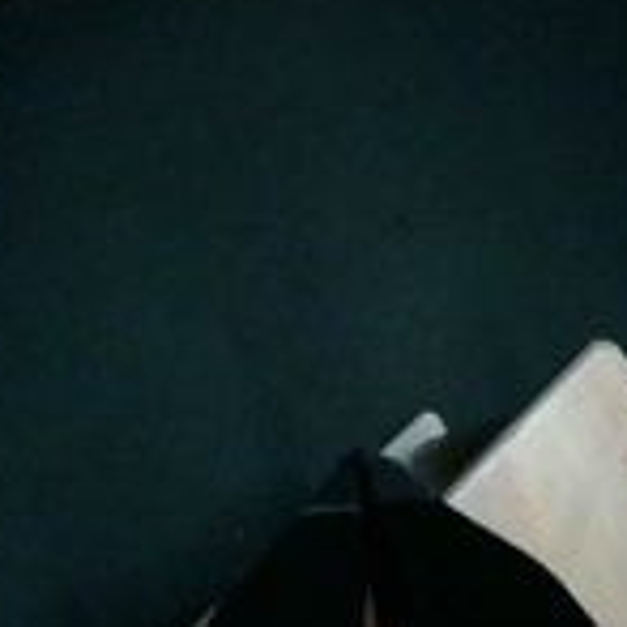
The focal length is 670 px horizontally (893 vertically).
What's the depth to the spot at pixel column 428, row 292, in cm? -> 26.0
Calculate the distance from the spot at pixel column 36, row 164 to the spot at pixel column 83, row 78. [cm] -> 2.8
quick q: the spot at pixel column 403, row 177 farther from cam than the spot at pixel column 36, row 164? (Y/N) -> Y.
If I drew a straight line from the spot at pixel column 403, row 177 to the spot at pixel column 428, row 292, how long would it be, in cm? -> 3.6
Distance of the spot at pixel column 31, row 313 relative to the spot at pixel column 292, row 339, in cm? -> 8.6
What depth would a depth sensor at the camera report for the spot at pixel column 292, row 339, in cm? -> 24.1
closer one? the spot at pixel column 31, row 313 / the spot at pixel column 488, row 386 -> spot at pixel column 31, row 313
